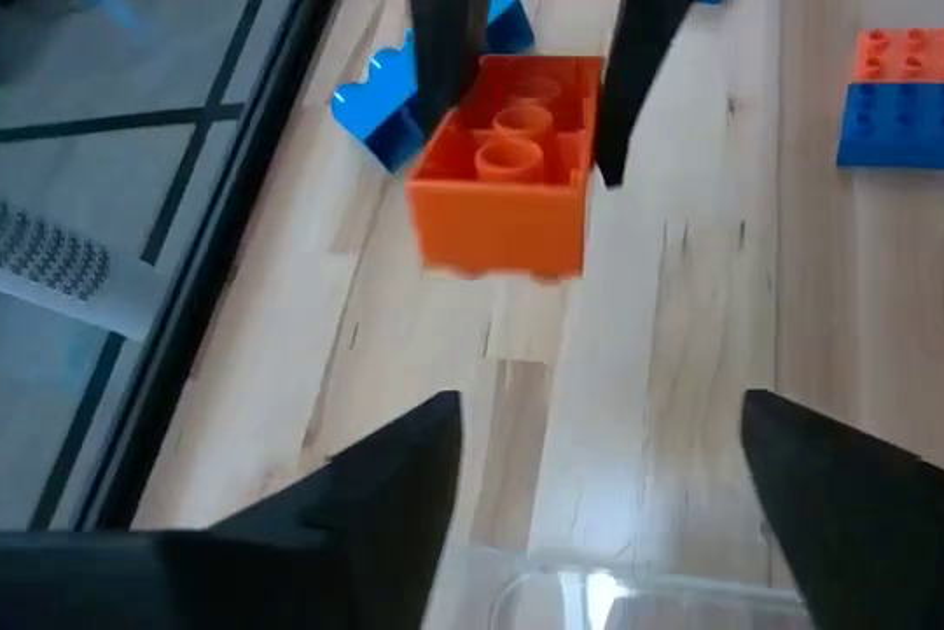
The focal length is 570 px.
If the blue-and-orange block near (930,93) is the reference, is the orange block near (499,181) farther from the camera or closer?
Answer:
closer
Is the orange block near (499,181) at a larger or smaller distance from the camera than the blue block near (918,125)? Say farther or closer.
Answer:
closer
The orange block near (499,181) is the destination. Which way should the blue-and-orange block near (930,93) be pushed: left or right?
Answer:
left
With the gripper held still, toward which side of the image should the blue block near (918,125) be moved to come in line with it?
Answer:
left
